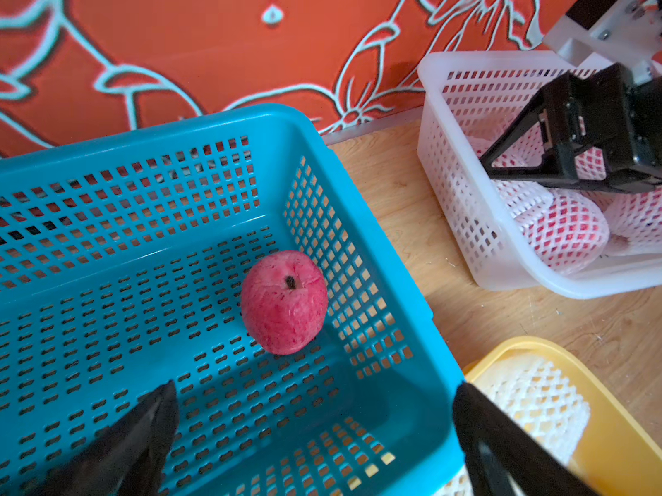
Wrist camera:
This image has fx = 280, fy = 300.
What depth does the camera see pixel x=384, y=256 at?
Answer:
about 186 millimetres
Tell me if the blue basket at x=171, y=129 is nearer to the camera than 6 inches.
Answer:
no
